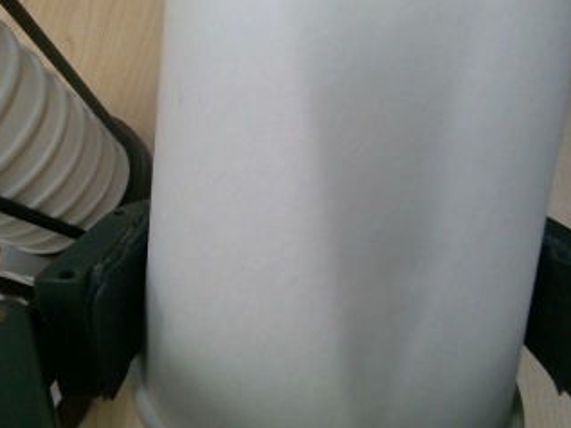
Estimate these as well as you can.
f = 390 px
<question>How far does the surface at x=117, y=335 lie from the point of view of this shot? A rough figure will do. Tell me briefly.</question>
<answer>73 mm.</answer>
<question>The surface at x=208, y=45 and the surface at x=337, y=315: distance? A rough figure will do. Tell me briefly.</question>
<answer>Around 43 mm, point to point.</answer>
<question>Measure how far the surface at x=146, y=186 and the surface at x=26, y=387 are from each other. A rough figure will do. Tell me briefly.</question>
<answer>196 mm or so.</answer>
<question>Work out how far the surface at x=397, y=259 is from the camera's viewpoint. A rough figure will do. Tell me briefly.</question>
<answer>Around 56 mm.</answer>
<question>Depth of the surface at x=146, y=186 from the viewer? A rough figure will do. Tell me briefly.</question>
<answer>The surface at x=146, y=186 sits about 234 mm away.</answer>
